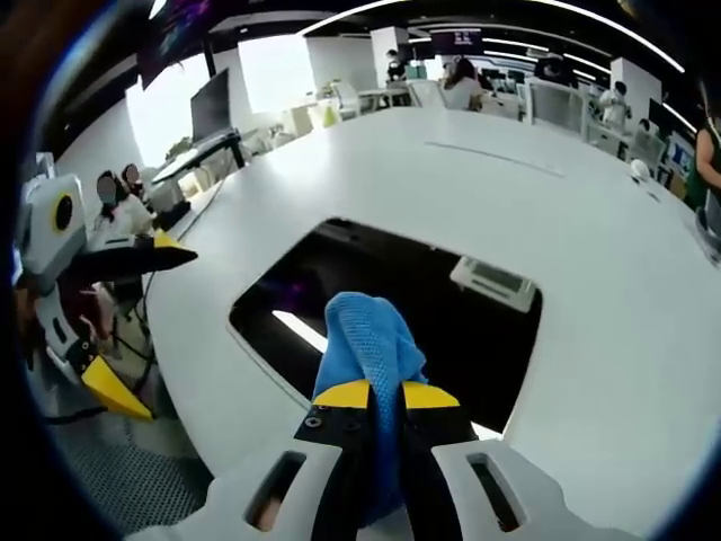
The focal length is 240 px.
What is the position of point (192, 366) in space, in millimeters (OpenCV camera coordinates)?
(-162, 80, 153)

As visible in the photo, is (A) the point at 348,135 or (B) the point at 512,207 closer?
(B) the point at 512,207

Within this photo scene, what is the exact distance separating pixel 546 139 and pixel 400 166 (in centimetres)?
56.2

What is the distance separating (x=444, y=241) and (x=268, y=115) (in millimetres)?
5206

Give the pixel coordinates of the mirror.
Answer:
(451, 327)

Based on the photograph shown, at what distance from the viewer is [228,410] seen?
0.127 m

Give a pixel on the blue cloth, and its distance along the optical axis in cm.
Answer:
(366, 338), 11.2 cm

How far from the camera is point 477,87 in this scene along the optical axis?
4.887ft

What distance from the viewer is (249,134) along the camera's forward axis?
1670mm

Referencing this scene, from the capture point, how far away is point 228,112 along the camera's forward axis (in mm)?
494

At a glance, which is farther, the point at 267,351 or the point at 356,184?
the point at 356,184

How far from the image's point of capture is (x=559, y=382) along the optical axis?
0.365 feet

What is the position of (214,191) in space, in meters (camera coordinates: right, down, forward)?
(-0.401, -0.213, 0.468)

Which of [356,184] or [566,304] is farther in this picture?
[356,184]

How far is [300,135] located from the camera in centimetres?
377.1

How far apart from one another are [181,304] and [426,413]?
0.276 meters

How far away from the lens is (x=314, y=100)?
3.213m

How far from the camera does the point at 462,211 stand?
0.250 meters

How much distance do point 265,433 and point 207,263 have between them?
0.231 meters
